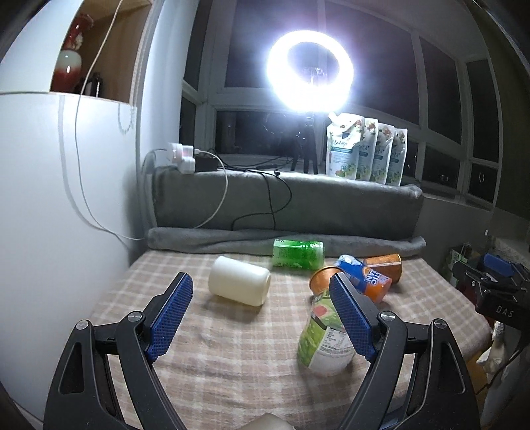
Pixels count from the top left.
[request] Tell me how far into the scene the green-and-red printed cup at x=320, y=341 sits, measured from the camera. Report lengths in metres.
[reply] Its depth is about 0.190 m.
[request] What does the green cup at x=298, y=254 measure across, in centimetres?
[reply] Probably around 6.5 cm.
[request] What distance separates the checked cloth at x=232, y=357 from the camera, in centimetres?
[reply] About 22.8 cm from the camera.
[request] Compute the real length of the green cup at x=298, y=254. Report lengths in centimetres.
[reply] close to 11.3 cm
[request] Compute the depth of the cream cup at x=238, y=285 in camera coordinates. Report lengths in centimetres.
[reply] 31.3 cm, roughly.
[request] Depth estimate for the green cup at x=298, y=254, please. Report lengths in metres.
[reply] The camera is 0.433 m from the green cup at x=298, y=254.
